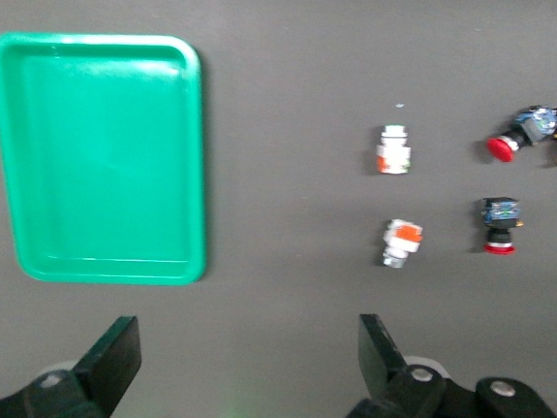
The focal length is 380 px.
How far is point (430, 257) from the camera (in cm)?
54.5
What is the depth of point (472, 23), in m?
0.469
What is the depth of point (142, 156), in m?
0.514
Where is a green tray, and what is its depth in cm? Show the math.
Location: (100, 115)
Endpoints: (92, 34), (98, 282)
Size in the image = √((98 − 92)² + (282 − 34)²) = 248 px
Real size ≈ 33.2 cm
Depth = focal length × real size / size in the image = 380 × 33.2 / 248 = 50.9 cm
